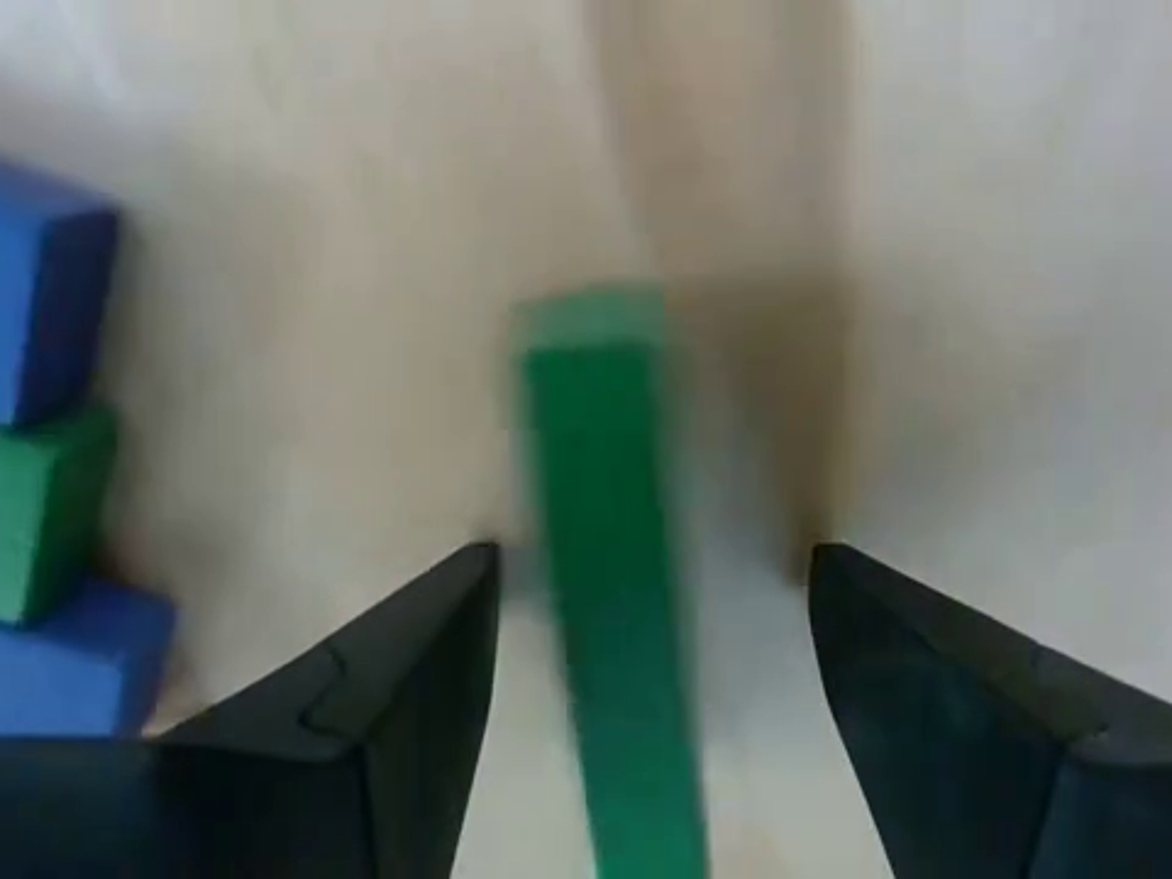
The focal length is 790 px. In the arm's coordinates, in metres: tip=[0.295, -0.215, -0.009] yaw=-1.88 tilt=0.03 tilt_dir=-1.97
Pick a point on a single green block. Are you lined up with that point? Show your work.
Single green block: at (599, 489)
Going straight down, the gripper lands at: (664, 584)
Offset right in the picture ≈ -0.009 m
Offset up in the picture ≈ 0.019 m
Picture right, in the arm's axes = (cos(yaw), sin(yaw)) = (cos(-1.88), sin(-1.88)) = (-0.304, -0.953)
Picture up, in the arm's axes = (-sin(yaw), cos(yaw)) = (0.953, -0.304)
Move = offset right × picture right + offset up × picture up = -0.009 × (-0.304, -0.953) + 0.019 × (0.953, -0.304) = (0.021, 0.003) m
New position = tip + move = (0.295, -0.215) + (0.021, 0.003) = (0.316, -0.212) m
Length of the move = √(0.021² + 0.003²) = 0.021 m
Lined up (within 0.02 m)? 0.021 ≥ 0.02, so no
